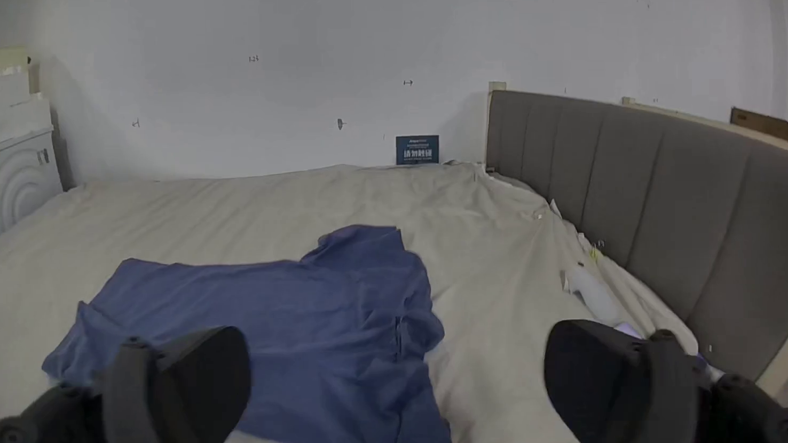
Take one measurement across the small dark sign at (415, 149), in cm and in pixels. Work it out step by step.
True size ≈ 17.7 cm
Edges: (396, 150), (439, 149)
Apparent size = √((439 - 396)² + (150 - 149)²) = 43 px
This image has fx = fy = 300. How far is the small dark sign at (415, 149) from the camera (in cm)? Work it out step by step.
Depth = focal length · true size / apparent size = 300 · 17.7 / 43 = 123.5 cm
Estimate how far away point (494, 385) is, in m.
0.301
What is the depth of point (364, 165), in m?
1.230
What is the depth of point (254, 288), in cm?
46.9
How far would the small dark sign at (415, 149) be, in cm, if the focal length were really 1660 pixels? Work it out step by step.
Depth = focal length · true size / apparent size = 1660 · 17.7 / 43 = 683.3 cm
